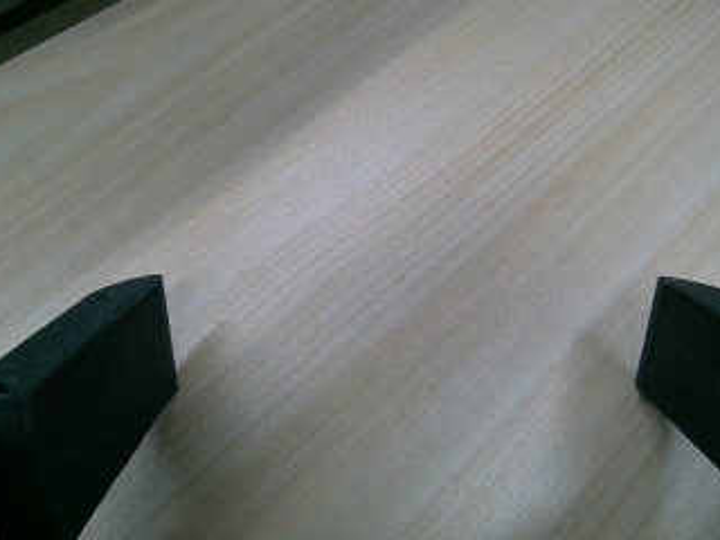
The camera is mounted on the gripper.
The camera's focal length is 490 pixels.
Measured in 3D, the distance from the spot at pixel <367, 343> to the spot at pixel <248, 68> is 5 inches.
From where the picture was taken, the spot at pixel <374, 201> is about 7 inches away.
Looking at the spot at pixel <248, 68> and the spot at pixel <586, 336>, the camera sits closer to the spot at pixel <586, 336>.
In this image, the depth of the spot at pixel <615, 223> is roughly 7 inches.
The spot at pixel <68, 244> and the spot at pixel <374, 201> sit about 4 inches from each other.
